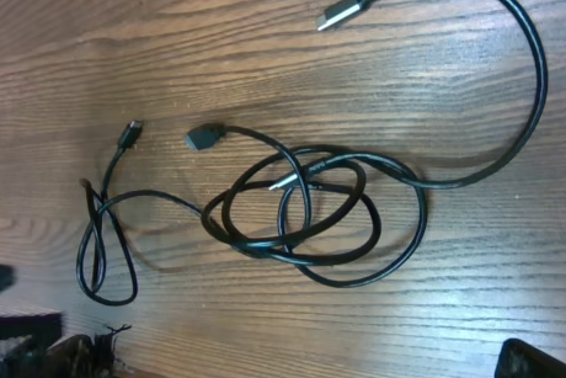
camera view, up or down, to get the fingers pointed at the silver connector seen at (x=330, y=16)
The answer is up.
Does the silver connector seen at (x=330, y=16) lie on the left-hand or right-hand side of the gripper?
My answer: right.
How far is it, along the gripper's heading, from the fingertips to the silver connector seen at (x=330, y=16) in millimetres?
Still 182mm.
